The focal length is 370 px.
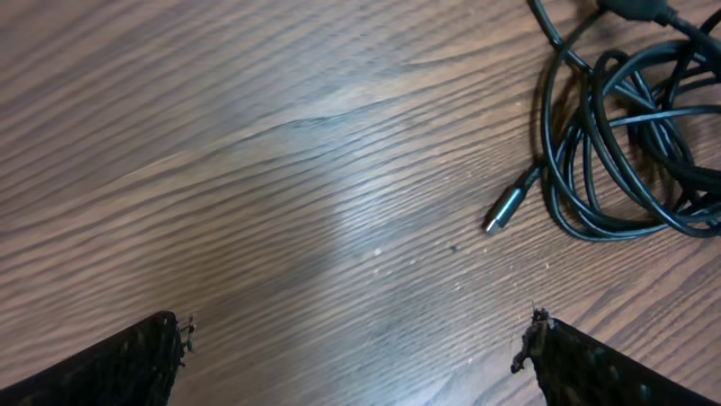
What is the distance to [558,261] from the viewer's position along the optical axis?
208mm

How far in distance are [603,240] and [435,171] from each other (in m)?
0.106

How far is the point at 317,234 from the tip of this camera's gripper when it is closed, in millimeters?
96

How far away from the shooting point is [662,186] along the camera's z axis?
21.7 cm

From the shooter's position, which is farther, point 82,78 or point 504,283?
point 504,283

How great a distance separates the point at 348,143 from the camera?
0.188 meters

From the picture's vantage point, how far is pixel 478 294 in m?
0.201

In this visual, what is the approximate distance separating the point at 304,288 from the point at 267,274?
2.0 centimetres

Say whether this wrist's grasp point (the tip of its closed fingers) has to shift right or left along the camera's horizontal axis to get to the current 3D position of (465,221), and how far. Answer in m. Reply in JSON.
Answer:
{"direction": "right", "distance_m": 0.057}

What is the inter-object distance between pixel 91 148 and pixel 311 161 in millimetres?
103

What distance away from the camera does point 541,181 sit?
20.5cm

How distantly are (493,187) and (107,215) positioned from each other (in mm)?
196

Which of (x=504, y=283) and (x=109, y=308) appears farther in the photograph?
(x=504, y=283)

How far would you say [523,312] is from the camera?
8.08 inches

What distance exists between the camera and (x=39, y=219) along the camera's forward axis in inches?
6.61

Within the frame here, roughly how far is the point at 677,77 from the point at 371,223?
18.1 cm

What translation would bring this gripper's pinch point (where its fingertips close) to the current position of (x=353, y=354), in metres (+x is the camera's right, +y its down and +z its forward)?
(-0.004, 0.045, 0.096)

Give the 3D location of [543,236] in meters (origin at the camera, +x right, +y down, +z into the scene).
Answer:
(0.103, 0.018, 0.206)

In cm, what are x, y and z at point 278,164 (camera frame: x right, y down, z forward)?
(-4.1, -2.0, 18.3)

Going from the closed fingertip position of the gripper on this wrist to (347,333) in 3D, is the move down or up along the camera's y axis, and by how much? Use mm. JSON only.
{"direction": "down", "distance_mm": 34}

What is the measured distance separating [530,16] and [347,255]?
165mm

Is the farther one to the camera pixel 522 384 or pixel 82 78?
pixel 522 384

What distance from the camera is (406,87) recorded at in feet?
0.630

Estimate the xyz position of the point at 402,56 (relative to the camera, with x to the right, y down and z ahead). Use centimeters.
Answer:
(2.1, -7.7, 19.2)

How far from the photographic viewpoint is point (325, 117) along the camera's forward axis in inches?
7.33
